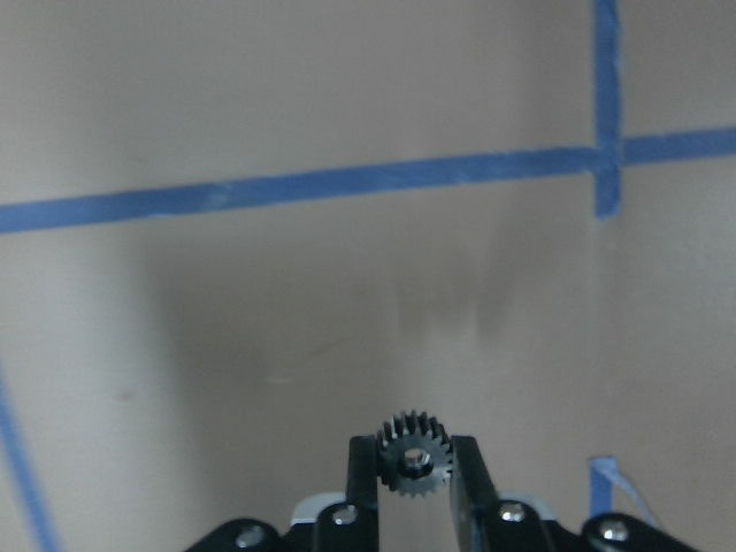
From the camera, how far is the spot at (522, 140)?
About 188mm from the camera.
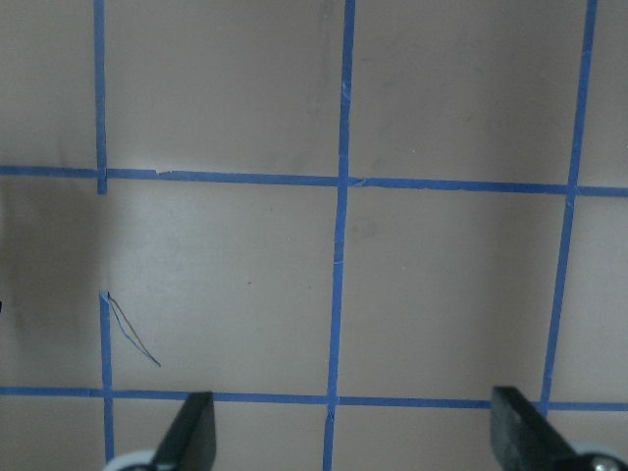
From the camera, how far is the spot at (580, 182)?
About 473mm from the camera.
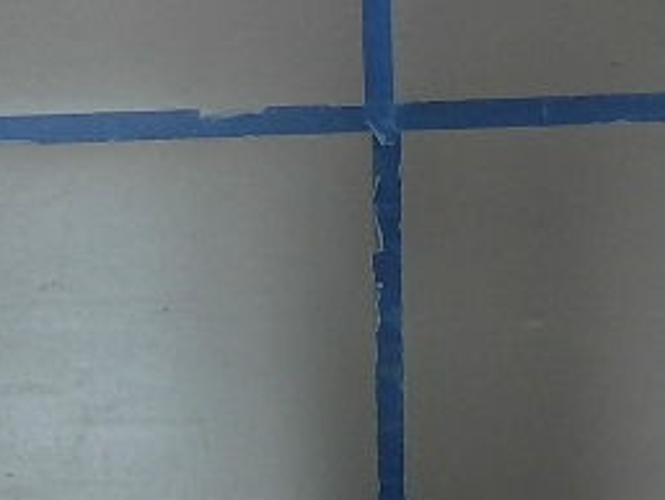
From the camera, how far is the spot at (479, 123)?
About 422mm from the camera.
